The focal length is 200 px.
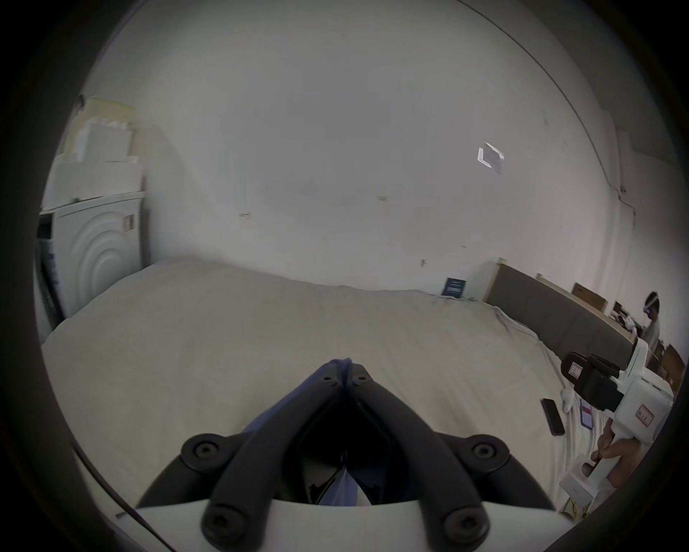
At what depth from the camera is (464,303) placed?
107.3 centimetres

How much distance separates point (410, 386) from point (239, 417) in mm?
398

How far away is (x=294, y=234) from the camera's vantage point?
3.119 ft

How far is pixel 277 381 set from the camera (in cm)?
38.9

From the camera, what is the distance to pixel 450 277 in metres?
1.194

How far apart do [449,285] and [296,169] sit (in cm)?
112.0

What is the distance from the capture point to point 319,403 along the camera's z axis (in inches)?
2.85

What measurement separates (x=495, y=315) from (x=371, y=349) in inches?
35.13

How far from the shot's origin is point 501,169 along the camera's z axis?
3.201 ft

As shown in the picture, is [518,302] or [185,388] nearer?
[185,388]

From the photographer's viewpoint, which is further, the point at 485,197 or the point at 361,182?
the point at 485,197

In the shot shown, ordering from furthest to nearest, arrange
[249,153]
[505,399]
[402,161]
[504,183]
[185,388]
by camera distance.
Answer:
[504,183] → [402,161] → [249,153] → [505,399] → [185,388]

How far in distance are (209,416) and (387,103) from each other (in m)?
1.314

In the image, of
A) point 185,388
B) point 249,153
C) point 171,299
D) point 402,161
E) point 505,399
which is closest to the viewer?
point 185,388

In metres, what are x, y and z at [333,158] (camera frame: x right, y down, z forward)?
(-0.053, -0.551, 0.847)

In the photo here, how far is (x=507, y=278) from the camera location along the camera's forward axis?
1.047 metres

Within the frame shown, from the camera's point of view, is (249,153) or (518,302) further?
(518,302)

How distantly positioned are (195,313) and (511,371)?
109.4cm

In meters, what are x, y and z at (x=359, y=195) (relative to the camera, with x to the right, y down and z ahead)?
(0.072, -0.393, 0.933)

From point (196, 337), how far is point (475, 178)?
150.2cm

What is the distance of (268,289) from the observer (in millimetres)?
794

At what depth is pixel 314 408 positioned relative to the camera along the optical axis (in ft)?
0.226

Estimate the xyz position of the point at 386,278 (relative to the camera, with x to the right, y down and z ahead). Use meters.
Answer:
(0.230, 0.011, 1.116)
